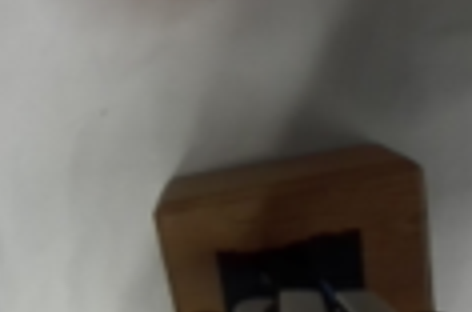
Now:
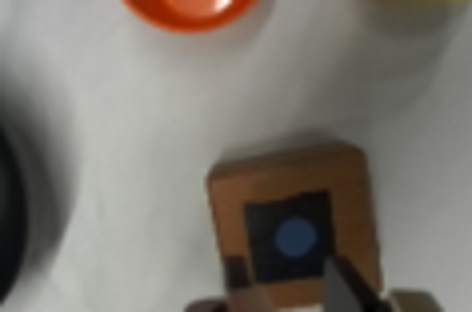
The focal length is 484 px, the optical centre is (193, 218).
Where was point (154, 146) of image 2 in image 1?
[74, 150]
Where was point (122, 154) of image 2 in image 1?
[24, 163]
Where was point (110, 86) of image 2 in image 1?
out of view
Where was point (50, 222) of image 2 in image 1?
out of view
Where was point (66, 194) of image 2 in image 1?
out of view
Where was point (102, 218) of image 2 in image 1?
out of view
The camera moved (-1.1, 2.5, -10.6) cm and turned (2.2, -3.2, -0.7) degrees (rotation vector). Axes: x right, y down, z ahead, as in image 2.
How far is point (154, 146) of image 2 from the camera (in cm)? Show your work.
Match in image 1: (74, 150)
Lens distortion: small
Corrected for the turn = (74, 150) rotated by (-2.2, 3.2, 0.7) degrees = (104, 168)
Shift in x = 104 - 154 = -50 px
Pixels from centre = 104 - 193 = -89 px
Depth = (focal length · move right - pixels from centre · move ahead) / shift = (484 · (-1.1) - (-89) · (-10.6)) / (-50) = (-532.4 - 943.4) / (-50) = -1475.8 / (-50) = 29.5 cm
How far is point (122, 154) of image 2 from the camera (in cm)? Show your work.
Match in image 1: (24, 163)
Lens distortion: small
Corrected for the turn = (24, 163) rotated by (-2.2, 3.2, 0.7) degrees = (55, 181)
Shift in x = 55 - 122 = -67 px
Pixels from centre = 55 - 193 = -138 px
Depth = (focal length · move right - pixels from centre · move ahead) / shift = (484 · (-1.1) - (-138) · (-10.6)) / (-67) = (-532.4 - 1462.8) / (-67) = -1995.2 / (-67) = 29.8 cm
